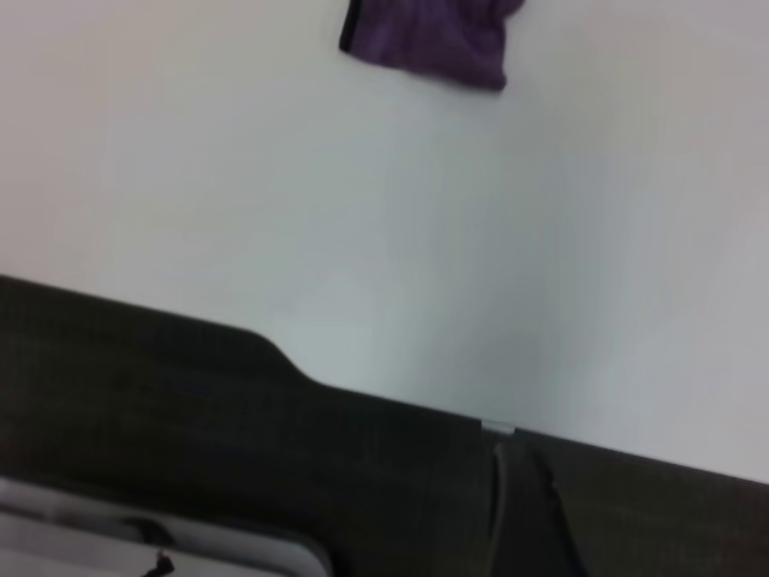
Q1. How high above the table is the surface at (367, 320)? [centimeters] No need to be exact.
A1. Its height is 0 cm.

